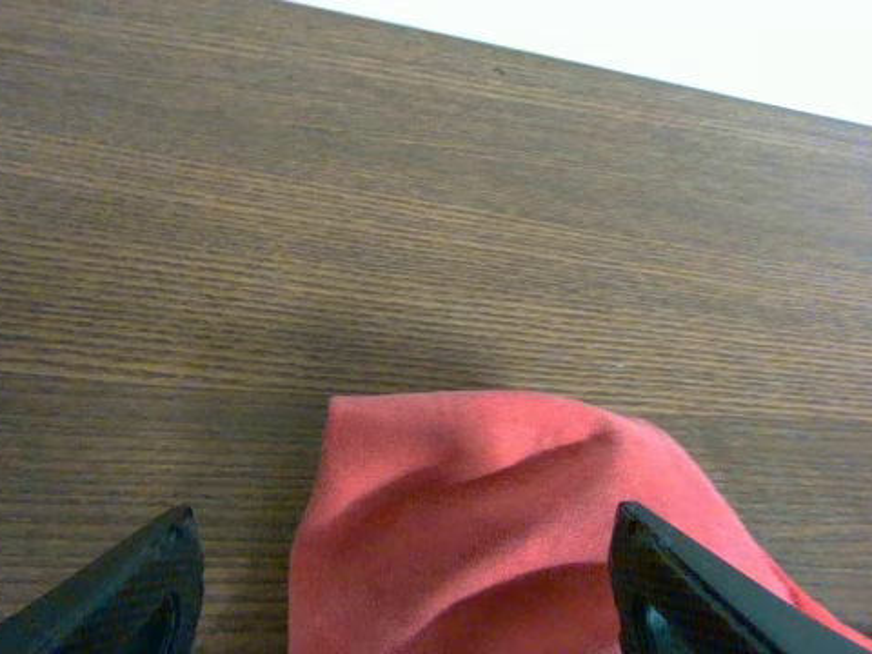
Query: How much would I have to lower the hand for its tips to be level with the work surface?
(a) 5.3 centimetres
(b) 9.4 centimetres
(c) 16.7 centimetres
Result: (a) 5.3 centimetres
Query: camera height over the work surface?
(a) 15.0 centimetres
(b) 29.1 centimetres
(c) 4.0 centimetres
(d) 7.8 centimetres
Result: (a) 15.0 centimetres
